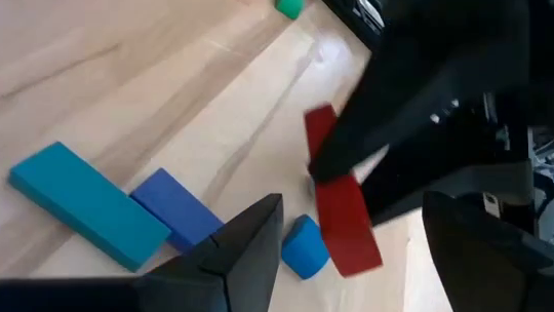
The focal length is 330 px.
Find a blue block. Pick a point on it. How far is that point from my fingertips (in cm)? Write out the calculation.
Where the fingertips would meet: pixel (350, 205), depth ≈ 10.9 cm
Blue block: pixel (53, 177), depth ≈ 15.7 cm
Ahead = object depth - fingertip depth = 15.7 - 10.9 = 4.8 cm
Right of the fingertips ≈ -13.7 cm
Down from the fingertips ≈ -0.5 cm
Distance = √(ahead² + right² + down²) = √(4.8² + (-13.7)² + (-0.5)²) = 14.5 cm
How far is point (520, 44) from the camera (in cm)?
10.5
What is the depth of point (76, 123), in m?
0.188
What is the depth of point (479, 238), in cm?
7.2
